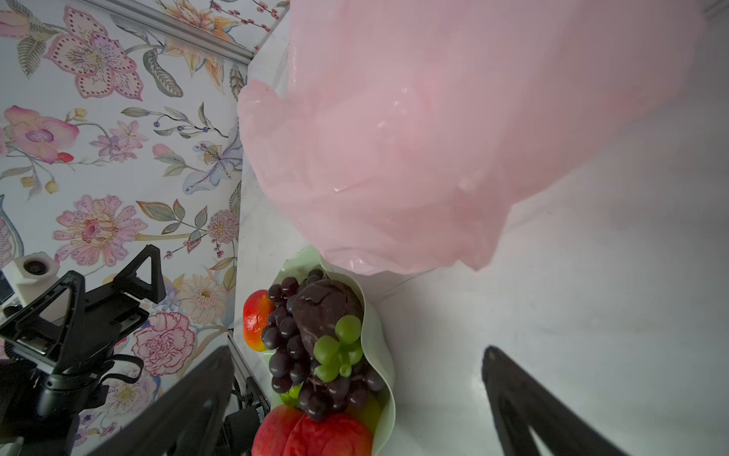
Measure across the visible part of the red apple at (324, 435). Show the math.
Actual span ~ 6.5 cm
Edge pixels: (289, 435), (372, 435)
Span in pixels = 372 - 289 = 83 px
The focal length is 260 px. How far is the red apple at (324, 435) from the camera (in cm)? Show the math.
Distance from the camera = focal length * actual span / span in pixels = 260 * 6.5 / 83 = 20.4 cm
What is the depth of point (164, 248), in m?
0.65
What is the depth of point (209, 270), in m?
0.71
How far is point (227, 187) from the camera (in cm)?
73.2
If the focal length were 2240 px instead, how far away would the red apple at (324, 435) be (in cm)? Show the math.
Distance from the camera = focal length * actual span / span in pixels = 2240 * 6.5 / 83 = 175.4 cm
